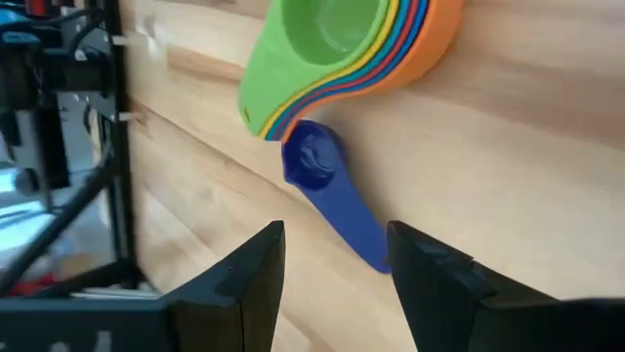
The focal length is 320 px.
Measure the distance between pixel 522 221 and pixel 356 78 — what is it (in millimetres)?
119

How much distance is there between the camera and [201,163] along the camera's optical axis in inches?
14.91

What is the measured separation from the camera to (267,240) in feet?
0.283

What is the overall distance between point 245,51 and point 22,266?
48.1 cm

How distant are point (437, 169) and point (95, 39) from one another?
494 millimetres

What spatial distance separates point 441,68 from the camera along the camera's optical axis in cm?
18.3

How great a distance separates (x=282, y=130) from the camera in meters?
0.209

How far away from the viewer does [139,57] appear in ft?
1.422

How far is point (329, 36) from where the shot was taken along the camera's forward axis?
0.543 feet

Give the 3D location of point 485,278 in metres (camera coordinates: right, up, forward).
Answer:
(0.038, -0.021, 0.068)

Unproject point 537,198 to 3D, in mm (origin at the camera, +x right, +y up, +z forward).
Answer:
(119, -11, 165)

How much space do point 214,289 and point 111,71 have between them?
49.9 cm

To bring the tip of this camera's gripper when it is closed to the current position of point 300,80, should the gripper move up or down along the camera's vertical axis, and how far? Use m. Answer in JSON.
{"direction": "up", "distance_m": 0.070}

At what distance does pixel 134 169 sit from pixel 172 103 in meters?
0.190

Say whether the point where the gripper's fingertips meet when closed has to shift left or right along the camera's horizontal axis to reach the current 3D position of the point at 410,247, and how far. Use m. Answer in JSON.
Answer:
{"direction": "right", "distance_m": 0.017}

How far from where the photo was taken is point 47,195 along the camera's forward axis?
29.60 inches

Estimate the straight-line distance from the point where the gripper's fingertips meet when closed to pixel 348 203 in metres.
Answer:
0.114

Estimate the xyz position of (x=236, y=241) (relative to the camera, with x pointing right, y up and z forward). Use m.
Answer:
(-0.083, -0.071, 0.361)

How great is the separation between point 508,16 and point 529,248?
0.401 feet

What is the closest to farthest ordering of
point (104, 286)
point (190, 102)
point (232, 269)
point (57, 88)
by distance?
point (232, 269) < point (190, 102) < point (57, 88) < point (104, 286)

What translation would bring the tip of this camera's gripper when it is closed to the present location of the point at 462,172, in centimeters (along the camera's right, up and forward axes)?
(7.9, 2.2, 7.8)

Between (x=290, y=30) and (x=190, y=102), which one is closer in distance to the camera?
(x=290, y=30)

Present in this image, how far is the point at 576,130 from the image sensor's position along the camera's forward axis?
5.88 inches

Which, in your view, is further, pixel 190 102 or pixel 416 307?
pixel 190 102

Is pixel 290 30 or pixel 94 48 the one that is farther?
pixel 94 48

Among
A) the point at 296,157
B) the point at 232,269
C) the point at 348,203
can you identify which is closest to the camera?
the point at 232,269

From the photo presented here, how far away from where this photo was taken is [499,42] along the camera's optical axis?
0.534 ft
